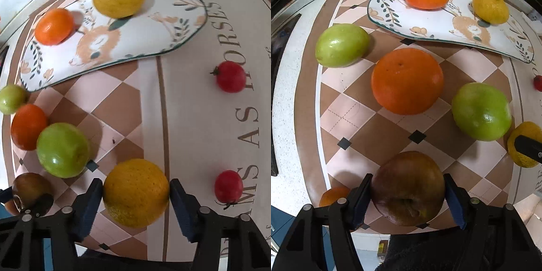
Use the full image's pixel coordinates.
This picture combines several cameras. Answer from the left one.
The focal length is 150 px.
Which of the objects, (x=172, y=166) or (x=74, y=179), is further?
(x=74, y=179)

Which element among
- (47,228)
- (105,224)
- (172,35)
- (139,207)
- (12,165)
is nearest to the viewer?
(47,228)

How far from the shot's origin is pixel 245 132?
0.115 m

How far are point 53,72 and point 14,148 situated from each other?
0.559ft

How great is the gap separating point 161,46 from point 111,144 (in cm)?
11.4

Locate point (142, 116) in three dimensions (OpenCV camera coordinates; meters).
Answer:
(0.007, -0.019, 0.144)

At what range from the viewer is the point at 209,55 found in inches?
4.88

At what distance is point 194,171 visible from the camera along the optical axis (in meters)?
0.130

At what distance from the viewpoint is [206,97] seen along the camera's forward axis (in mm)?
127

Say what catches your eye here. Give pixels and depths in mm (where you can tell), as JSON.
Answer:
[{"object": "orange fruit", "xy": [54, 26]}, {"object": "yellow-orange citrus", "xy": [135, 192], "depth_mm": 93}]

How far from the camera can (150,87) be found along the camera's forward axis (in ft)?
0.465

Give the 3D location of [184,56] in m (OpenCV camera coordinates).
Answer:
(0.052, -0.085, 0.131)

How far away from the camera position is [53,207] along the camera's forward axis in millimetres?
181

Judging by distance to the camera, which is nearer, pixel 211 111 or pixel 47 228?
pixel 47 228

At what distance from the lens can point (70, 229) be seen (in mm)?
60

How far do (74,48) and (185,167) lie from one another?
20.1 centimetres

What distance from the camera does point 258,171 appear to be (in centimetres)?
10.9

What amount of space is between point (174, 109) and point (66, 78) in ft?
0.393
